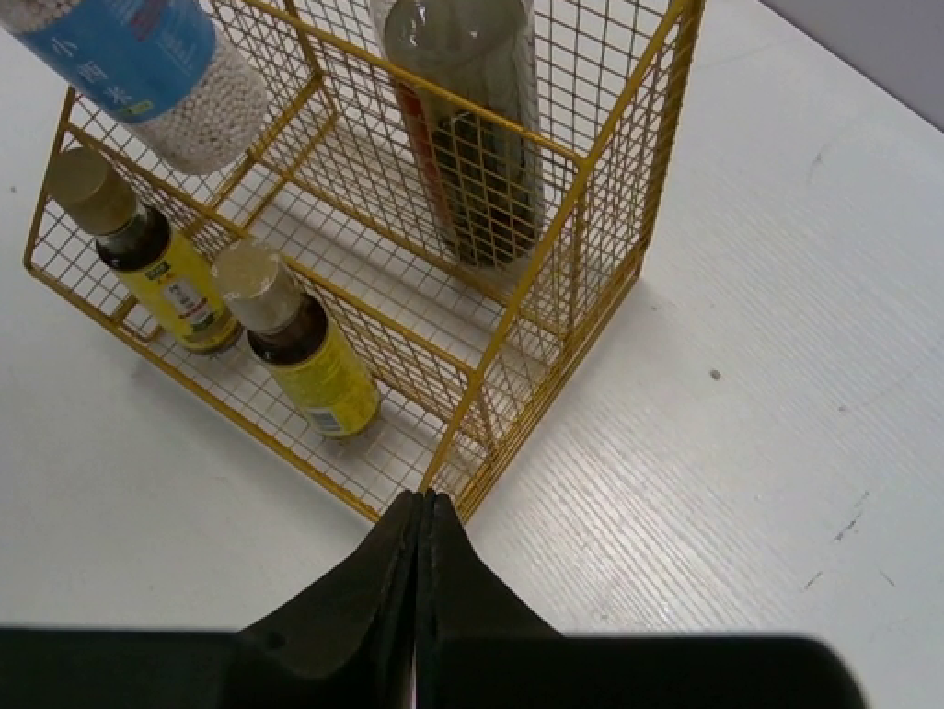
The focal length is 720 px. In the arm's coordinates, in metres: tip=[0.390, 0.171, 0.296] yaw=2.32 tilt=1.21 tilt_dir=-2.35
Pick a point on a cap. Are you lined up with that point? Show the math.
Cap: at (83, 183)
Spot straight below the gripper: (507, 611)
Offset right in the image ≈ -0.162 m
Offset up in the image ≈ 0.159 m
Image right, in the arm's axes = (cos(yaw), sin(yaw)) = (cos(2.32), sin(2.32)) = (-0.681, 0.732)
Image up, in the arm's axes = (-sin(yaw), cos(yaw)) = (-0.732, -0.681)
Move = offset right * image right + offset up * image up = -0.162 * (-0.681, 0.732) + 0.159 * (-0.732, -0.681) = (-0.006, -0.227) m
Target = tip + move = (0.390, 0.171) + (-0.006, -0.227) = (0.384, -0.056) m
Distance to move = sqrt((-0.006)^2 + (-0.227)^2) = 0.227 m
Lined up (within 0.02 m)? 0.227 >= 0.02, so no
